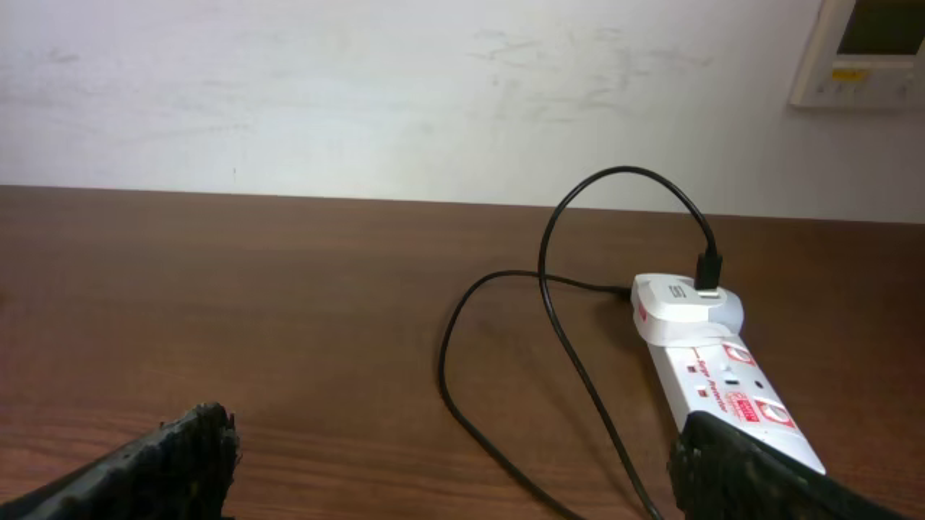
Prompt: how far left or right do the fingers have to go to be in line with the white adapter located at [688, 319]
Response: 0.161 meters right.

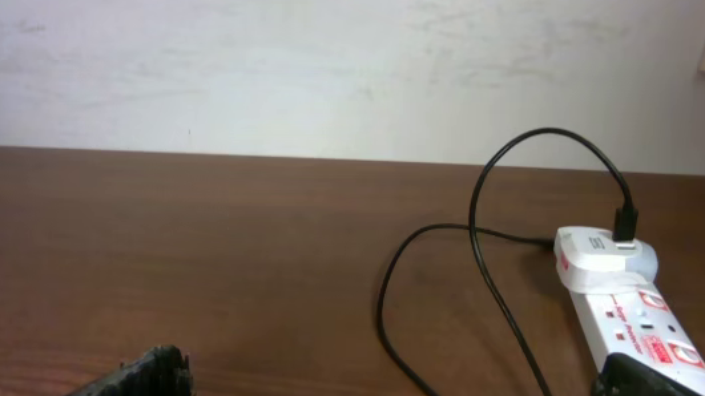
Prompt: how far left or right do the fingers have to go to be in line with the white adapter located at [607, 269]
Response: 0.161 meters right.

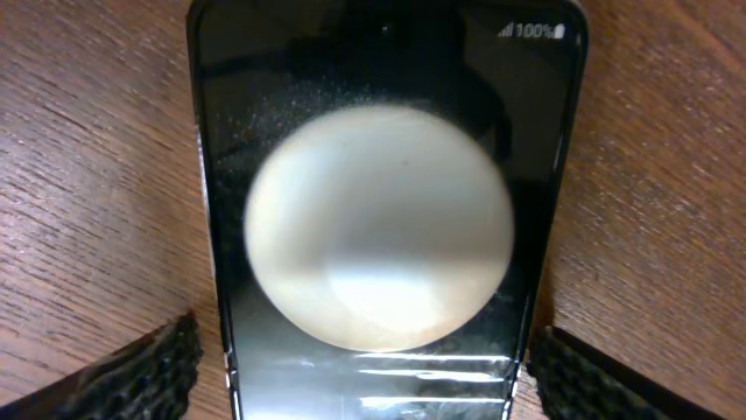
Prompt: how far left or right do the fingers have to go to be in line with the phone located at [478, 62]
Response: 0.021 meters right.

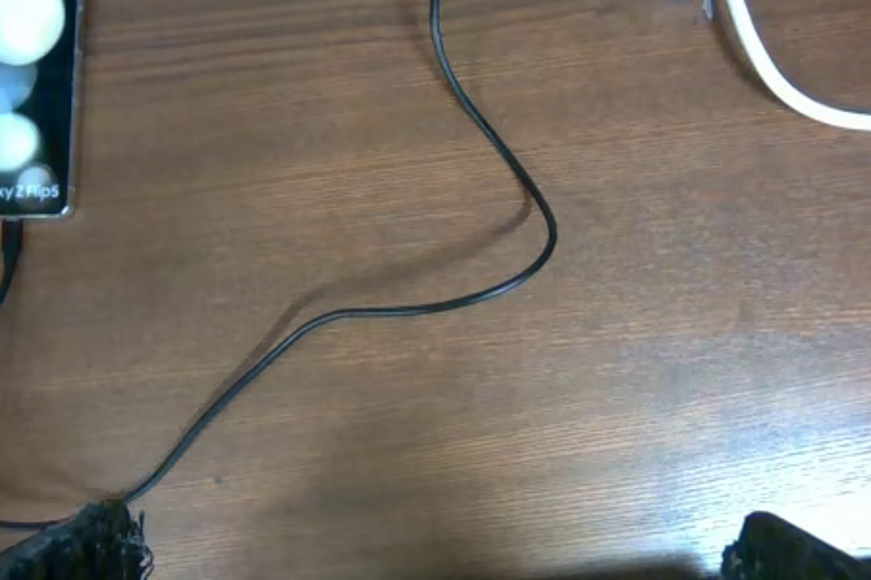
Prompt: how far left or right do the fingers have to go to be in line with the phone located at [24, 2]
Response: 0.248 meters left.

